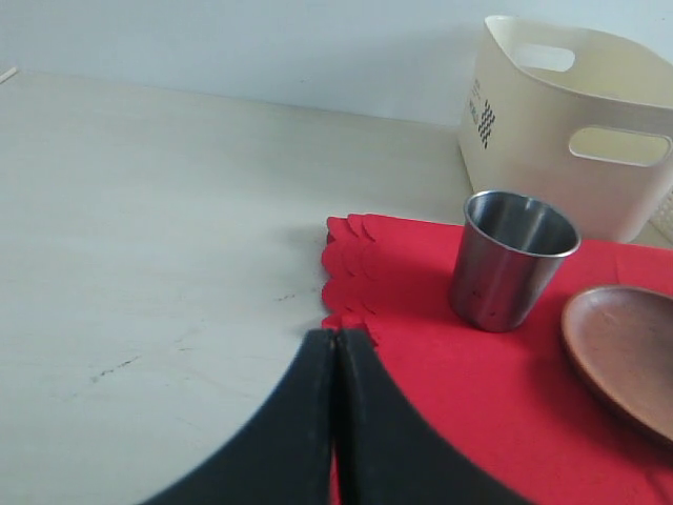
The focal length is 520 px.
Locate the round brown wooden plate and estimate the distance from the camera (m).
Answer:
[626,352], 0.357 m

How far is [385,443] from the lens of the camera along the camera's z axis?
0.238 ft

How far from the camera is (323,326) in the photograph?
1.140ft

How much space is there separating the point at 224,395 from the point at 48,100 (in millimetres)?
453

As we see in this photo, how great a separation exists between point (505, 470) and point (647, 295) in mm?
199

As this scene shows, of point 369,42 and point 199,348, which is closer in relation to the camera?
point 199,348

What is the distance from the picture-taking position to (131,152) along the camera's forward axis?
51.6cm

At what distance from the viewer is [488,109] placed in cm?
49.1

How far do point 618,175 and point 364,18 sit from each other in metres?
0.331

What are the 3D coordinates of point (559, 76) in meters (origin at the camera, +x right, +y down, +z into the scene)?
(0.273, -0.185, 0.633)

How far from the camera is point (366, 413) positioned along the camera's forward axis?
0.081m

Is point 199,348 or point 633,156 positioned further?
point 633,156

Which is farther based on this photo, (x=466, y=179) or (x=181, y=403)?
(x=466, y=179)

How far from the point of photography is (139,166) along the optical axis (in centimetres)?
49.3

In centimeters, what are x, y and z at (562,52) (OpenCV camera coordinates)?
(27.2, -21.2, 62.5)

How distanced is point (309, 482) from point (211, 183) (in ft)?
1.460

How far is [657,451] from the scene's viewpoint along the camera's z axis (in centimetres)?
29.4

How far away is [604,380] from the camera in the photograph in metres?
0.310
